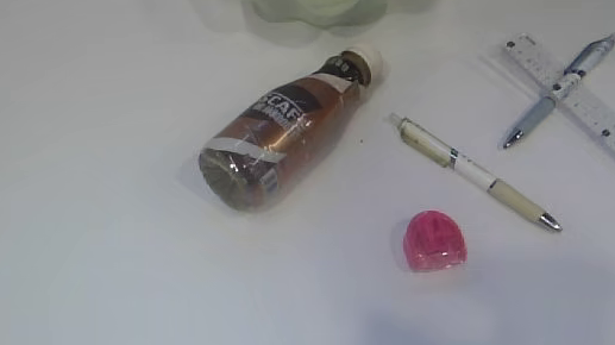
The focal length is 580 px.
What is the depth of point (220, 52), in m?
0.517
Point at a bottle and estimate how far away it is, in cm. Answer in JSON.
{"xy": [251, 163], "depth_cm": 39.5}
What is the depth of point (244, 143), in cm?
39.8
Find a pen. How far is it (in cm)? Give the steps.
Position in the image: (418, 137)
Edge pixels: (389, 119), (560, 230)
Apparent size = √((560 − 389)² + (230 − 119)²) = 204 px
Physical size ≈ 15.0 cm
Depth = focal length × physical size ÷ apparent size = 580 × 15.0 ÷ 204 = 42.6 cm
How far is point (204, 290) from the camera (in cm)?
41.8
